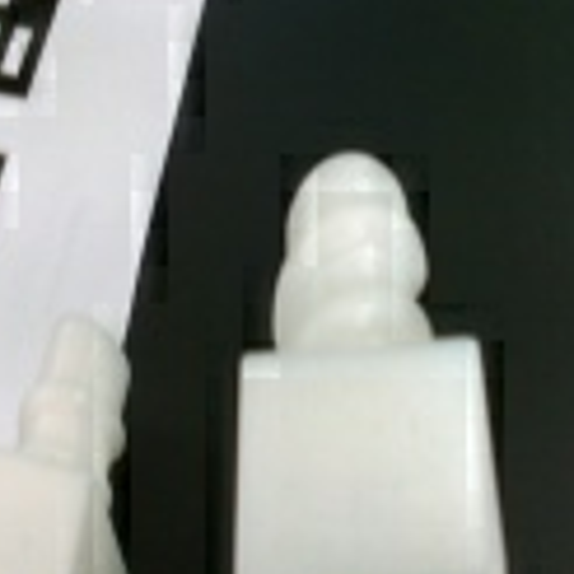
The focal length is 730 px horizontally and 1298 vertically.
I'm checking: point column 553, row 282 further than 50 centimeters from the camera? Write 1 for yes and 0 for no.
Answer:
0
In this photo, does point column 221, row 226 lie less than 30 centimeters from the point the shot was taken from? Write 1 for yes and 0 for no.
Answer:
1
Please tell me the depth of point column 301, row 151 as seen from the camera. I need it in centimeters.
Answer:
roughly 22.6 centimeters
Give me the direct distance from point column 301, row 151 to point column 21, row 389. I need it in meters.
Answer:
roughly 0.088 meters
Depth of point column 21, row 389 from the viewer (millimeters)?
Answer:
roughly 201 millimeters
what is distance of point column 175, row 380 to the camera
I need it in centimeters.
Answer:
roughly 20.0 centimeters
